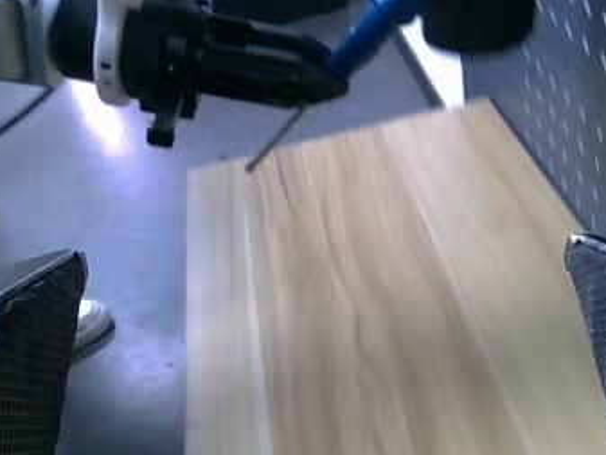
Operator: How far is point (387, 437) located from point (552, 441) in inches? No need to be exact.
Robot: 3 inches
Operator: Report the depth value at point (229, 22). I need it in inches. No need to be exact.
Robot: 13 inches
Operator: Could you figure out which of point (599, 238) and point (509, 434) is farther away?
Robot: point (509, 434)
